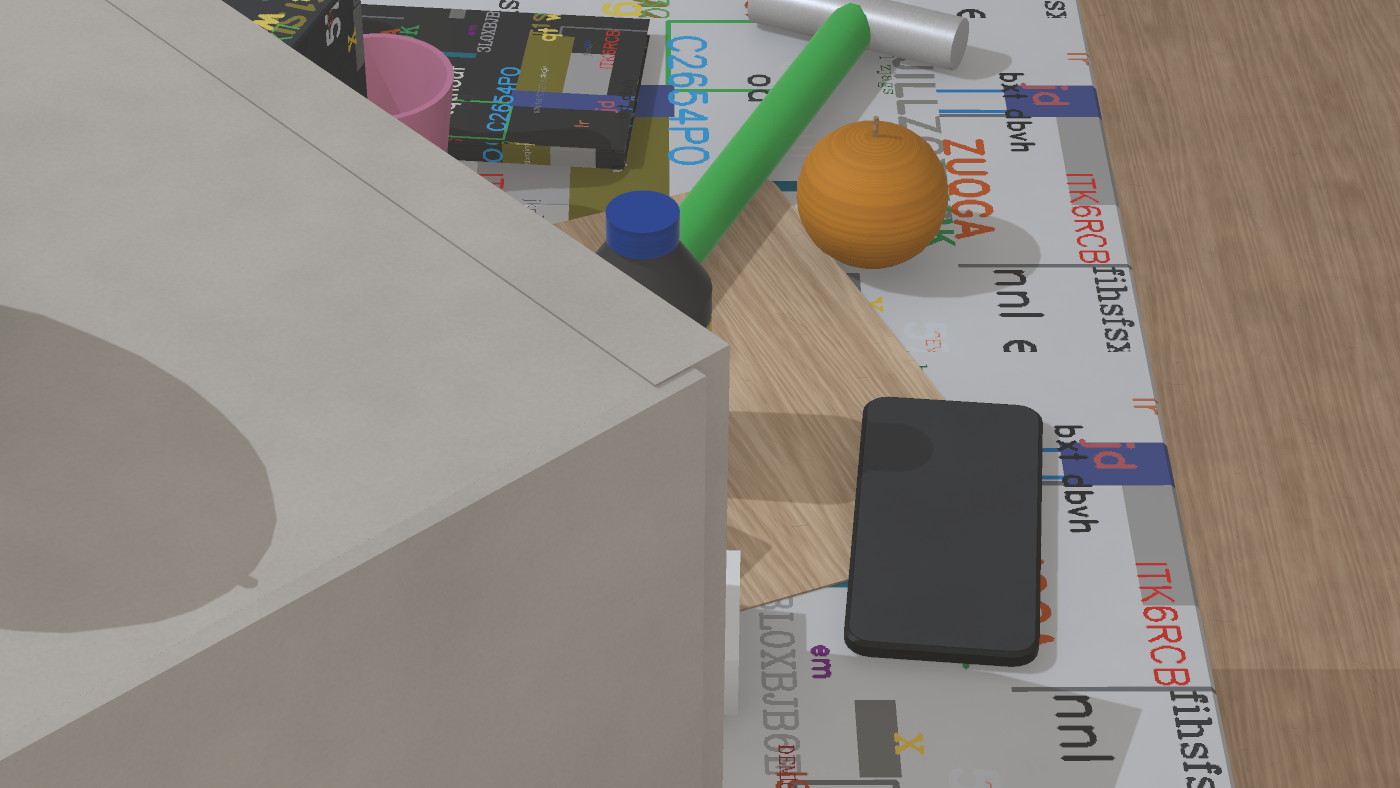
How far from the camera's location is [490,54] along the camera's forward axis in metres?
1.59

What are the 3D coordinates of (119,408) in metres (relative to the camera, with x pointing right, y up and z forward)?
(-0.100, -0.002, 0.546)

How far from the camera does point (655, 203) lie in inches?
50.58

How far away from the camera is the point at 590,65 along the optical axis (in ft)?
5.18

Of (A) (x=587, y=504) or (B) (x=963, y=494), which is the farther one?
(B) (x=963, y=494)

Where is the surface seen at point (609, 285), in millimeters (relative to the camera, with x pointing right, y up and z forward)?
(-16, 20, 575)

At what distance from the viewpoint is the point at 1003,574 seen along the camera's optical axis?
1.28 m

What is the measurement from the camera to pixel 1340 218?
105.57 inches

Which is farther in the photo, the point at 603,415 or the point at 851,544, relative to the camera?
the point at 851,544

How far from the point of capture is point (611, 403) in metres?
0.55

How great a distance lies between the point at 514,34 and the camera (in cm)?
160.1

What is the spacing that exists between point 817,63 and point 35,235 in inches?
39.04

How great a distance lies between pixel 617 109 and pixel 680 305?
284 mm

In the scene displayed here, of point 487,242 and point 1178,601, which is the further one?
point 1178,601

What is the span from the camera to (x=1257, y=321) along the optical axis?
8.420 ft

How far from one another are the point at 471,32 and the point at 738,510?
1.259 feet

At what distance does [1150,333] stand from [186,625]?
209.9 centimetres
